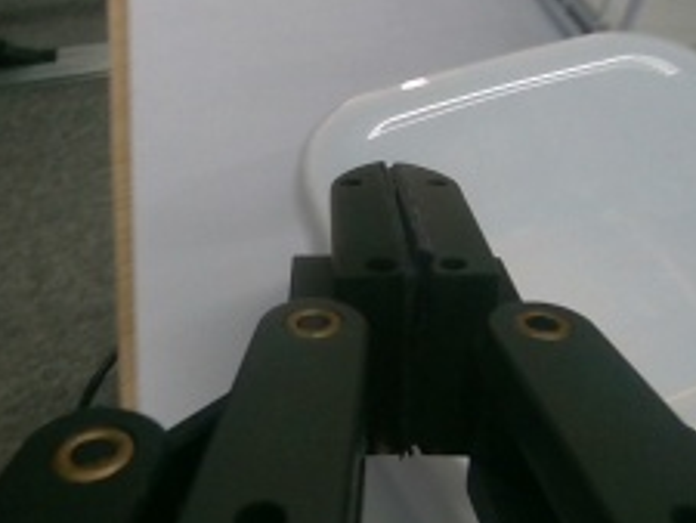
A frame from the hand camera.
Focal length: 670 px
What's the range from the camera to the spot at (629, 112) in meters?
Answer:
Roughly 0.190 m
the depth at the spot at (38, 187) in meters?
Answer:
Roughly 1.192 m
Ranking the spot at (72, 75) and the spot at (1, 283) by distance from the camera, which comes out farther?
Answer:
The spot at (72, 75)
Which is the more faraway one, the spot at (539, 348) or the spot at (477, 20)?
Answer:
The spot at (477, 20)
depth of the spot at (508, 505)
Report lengths in meters.
Answer:
Roughly 0.076 m
